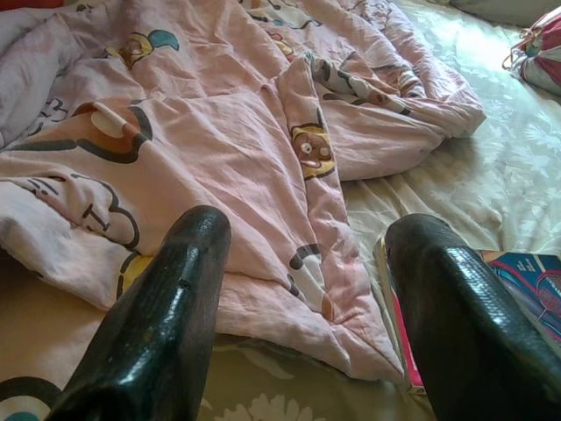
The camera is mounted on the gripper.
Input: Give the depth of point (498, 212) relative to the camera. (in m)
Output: 0.470 m
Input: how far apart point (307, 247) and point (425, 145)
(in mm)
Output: 267 mm
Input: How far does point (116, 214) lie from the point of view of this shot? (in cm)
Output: 26.7 cm
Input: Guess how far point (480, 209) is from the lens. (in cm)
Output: 46.6 cm
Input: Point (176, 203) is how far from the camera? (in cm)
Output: 27.8 cm
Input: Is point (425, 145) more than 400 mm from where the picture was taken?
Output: yes
